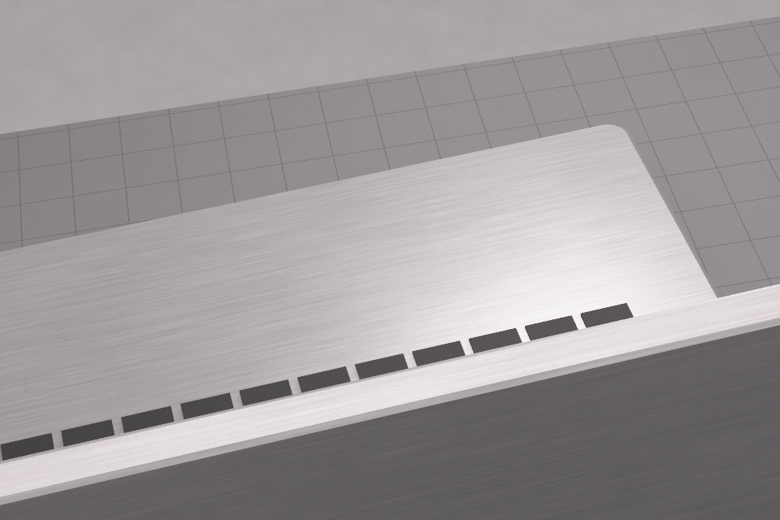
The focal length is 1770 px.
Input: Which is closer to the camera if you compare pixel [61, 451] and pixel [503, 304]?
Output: pixel [61, 451]
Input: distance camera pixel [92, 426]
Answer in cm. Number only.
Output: 55.6
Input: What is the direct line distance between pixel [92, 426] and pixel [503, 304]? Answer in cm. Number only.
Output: 13.9
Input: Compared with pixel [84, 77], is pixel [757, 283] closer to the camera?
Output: yes
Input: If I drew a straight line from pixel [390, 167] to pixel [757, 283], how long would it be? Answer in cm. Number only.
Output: 14.2
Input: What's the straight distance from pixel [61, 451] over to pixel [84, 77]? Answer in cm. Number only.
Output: 157.6
